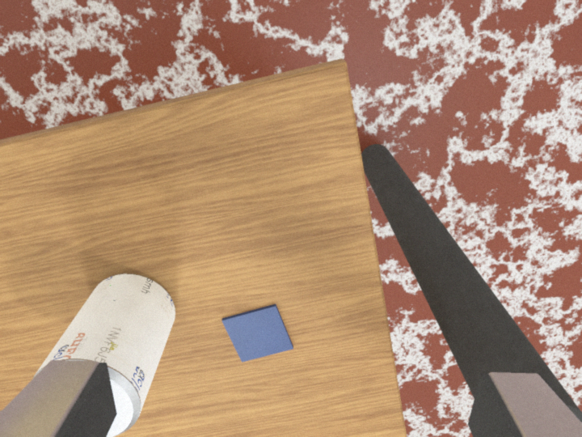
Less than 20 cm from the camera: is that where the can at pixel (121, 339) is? no
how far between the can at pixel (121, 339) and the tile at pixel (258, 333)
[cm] The tile at pixel (258, 333) lies at a distance from the can at pixel (121, 339) of about 13.1 cm.
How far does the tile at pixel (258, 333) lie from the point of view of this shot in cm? In this image, the depth of the tile at pixel (258, 333) is roughly 40.0 cm.
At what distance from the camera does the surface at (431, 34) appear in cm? From the viewpoint of this photo, the surface at (431, 34) is 113.7 cm away.
